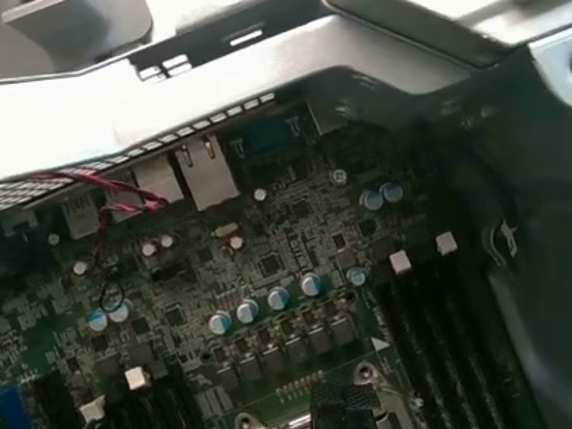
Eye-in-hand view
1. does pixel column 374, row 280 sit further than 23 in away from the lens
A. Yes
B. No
B. No
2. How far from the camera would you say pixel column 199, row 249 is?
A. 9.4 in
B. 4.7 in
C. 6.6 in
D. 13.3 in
A. 9.4 in
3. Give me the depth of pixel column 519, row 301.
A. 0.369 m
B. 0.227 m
B. 0.227 m
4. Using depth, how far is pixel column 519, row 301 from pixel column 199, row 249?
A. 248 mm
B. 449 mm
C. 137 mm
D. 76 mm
C. 137 mm
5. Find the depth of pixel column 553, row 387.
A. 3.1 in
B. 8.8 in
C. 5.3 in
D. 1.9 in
B. 8.8 in
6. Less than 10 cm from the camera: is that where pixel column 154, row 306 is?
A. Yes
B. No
B. No
